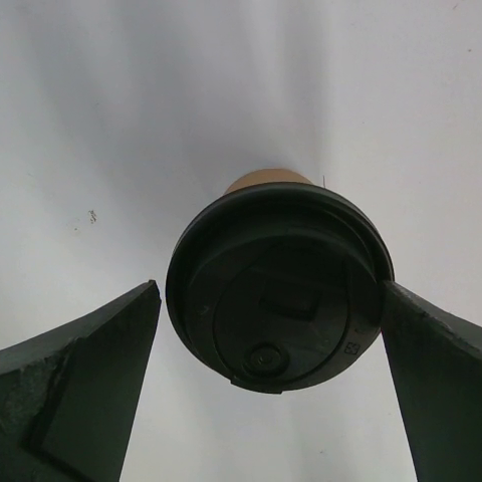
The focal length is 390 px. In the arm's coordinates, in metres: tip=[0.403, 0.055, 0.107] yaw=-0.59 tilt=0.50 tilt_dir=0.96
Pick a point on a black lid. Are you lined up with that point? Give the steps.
Black lid: pixel (278, 291)
Spot straight below the gripper: (266, 290)
Error right in the image ~ 0.004 m
Error up in the image ~ 0.008 m
Image right, in the arm's axes = (cos(yaw), sin(yaw)) = (cos(-0.59), sin(-0.59)) = (0.831, -0.556)
Image up, in the arm's axes = (-sin(yaw), cos(yaw)) = (0.556, 0.831)
Move = error right * image right + error up * image up = 0.004 * (0.831, -0.556) + 0.008 * (0.556, 0.831) = (0.008, 0.004) m
Goal = tip + move = (0.403, 0.055) + (0.008, 0.004) = (0.411, 0.059) m
Distance to move = sqrt(0.008**2 + 0.004**2) = 0.009 m
Lined up (within 0.02 m)? 0.009 < 0.02, so yes
